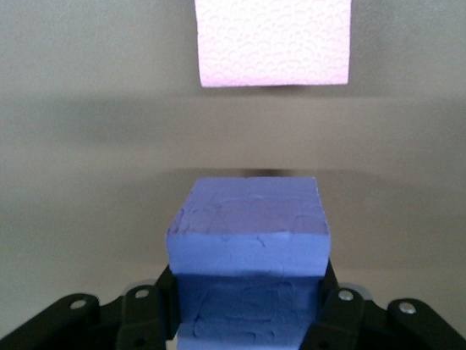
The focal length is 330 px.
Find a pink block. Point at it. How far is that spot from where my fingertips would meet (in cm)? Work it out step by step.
Where the fingertips would meet: at (252, 274), depth ~ 16.4 cm
Pink block: at (271, 14), depth ~ 12.5 cm
Ahead = object depth - fingertip depth = 12.5 - 16.4 = -3.9 cm
Right of the fingertips ~ 0.9 cm
Down from the fingertips ~ -11.4 cm
Distance = sqrt(ahead**2 + right**2 + down**2) = sqrt((-3.9)**2 + 0.9**2 + (-11.4)**2) = 12.1 cm
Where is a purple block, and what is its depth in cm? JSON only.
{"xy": [247, 236], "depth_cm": 11.6}
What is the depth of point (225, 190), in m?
0.151
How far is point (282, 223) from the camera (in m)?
0.123
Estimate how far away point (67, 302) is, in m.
0.104
